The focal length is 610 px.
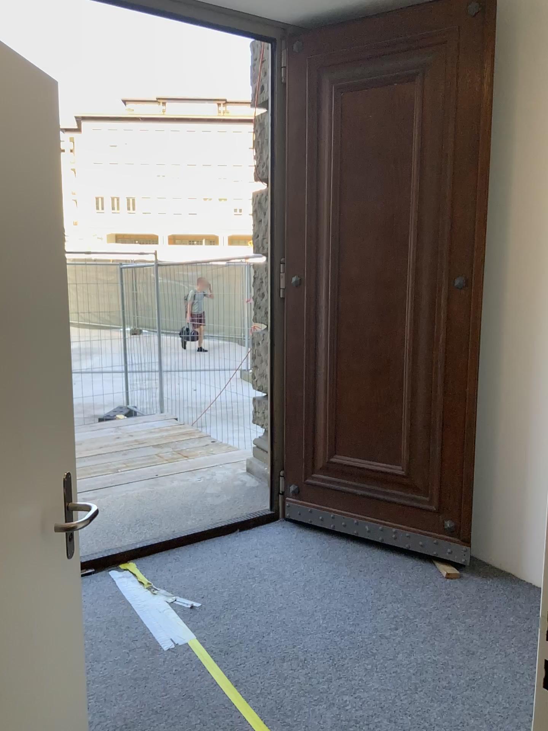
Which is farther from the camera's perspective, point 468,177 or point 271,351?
point 271,351

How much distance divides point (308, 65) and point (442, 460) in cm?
226

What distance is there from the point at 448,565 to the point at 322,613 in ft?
2.61

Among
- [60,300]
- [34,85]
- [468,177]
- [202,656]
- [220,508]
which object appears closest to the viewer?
[34,85]

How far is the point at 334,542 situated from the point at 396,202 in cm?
193

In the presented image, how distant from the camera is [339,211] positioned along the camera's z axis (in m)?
3.36

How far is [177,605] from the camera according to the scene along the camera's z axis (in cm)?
285

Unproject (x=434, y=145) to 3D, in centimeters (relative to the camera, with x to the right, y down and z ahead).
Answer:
(80, -105, 304)

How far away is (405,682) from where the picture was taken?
234 centimetres

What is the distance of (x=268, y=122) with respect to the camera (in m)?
3.65

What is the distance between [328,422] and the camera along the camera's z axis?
11.6ft

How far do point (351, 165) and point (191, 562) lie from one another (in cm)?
230

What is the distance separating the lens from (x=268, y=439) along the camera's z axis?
392 centimetres

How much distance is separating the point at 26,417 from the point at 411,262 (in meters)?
2.35

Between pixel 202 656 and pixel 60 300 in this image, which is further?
pixel 202 656

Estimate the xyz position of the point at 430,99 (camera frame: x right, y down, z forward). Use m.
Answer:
(0.78, -1.27, 3.02)

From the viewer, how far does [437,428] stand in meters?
3.18

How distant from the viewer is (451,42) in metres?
2.94

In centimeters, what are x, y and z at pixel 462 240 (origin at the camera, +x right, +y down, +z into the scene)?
(94, -58, 302)

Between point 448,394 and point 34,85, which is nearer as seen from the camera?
point 34,85

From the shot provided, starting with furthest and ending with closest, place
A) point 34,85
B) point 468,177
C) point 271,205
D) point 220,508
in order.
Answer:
point 220,508
point 271,205
point 468,177
point 34,85

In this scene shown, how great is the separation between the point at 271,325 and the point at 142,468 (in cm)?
175

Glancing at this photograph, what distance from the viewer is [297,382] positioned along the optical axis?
3.71 m
